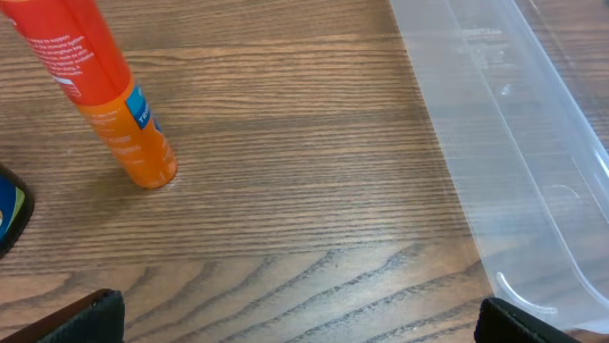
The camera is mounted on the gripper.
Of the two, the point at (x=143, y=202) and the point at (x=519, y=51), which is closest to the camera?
The point at (x=143, y=202)
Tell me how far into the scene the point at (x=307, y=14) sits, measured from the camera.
29.1 centimetres
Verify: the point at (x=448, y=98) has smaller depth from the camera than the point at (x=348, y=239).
Nope
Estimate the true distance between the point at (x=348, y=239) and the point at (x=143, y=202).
11.7 centimetres
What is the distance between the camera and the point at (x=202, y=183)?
21.4 centimetres
